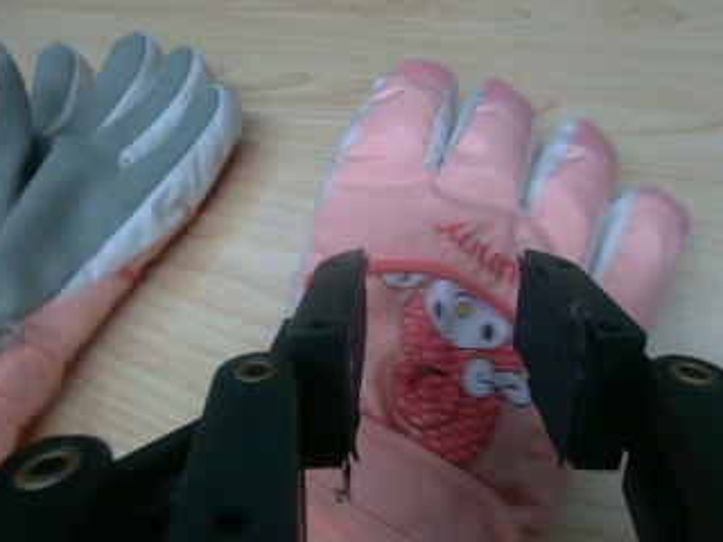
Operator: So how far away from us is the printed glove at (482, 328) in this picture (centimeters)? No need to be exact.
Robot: Around 12 cm.
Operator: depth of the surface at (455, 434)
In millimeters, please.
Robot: Maybe 115 mm.
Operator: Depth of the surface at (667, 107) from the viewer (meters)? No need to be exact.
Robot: Its depth is about 0.19 m.
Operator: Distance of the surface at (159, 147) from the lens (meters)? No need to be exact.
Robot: Looks like 0.20 m.
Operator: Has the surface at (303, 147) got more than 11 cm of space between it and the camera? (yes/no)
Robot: yes
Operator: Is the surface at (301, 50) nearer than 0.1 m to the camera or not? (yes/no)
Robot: no
